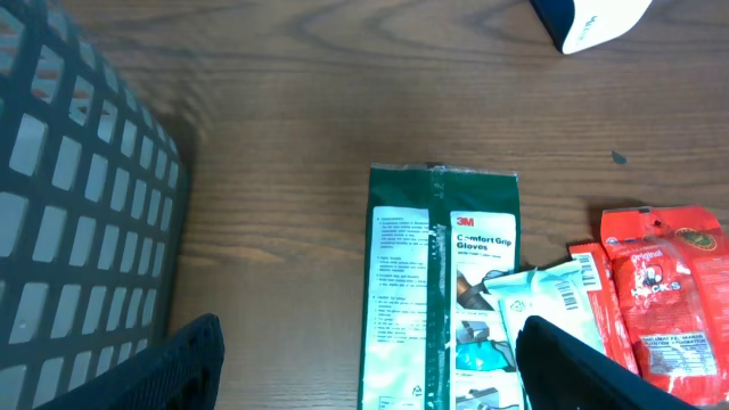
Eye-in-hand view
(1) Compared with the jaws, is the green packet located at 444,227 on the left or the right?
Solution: From what I can see, right.
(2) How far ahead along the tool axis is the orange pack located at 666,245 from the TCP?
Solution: Looks like 18.8 centimeters.
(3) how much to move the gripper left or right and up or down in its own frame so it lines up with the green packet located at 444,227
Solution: It's 6.9 centimeters to the right and 9.1 centimeters down.
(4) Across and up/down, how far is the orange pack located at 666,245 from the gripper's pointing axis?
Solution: Aligning the claw with the orange pack located at 666,245 in the end effector's frame takes 24.9 centimeters to the right and 9.1 centimeters down.
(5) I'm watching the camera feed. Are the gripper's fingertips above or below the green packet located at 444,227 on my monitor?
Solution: In the photo, the gripper's fingertips are below the green packet located at 444,227.
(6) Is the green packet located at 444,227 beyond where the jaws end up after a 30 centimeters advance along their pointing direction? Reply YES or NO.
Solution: NO
